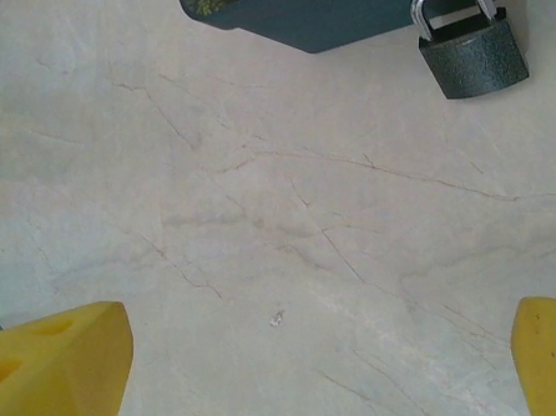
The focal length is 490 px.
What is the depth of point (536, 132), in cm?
18.0
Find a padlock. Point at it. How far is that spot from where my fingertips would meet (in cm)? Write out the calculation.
Where the fingertips would meet: at (319, 325), depth ≈ 9.3 cm
Padlock: at (474, 59), depth ≈ 17.3 cm
Forward = object depth − fingertip depth = 17.3 − 9.3 = 8.0 cm
Right of the fingertips ≈ 5.6 cm
Down from the fingertips ≈ -6.4 cm
Total distance = √(forward² + right² + down²) = √(8.0² + 5.6² + (-6.4)²) = 11.7 cm
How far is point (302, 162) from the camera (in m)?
0.238
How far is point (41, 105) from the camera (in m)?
0.376
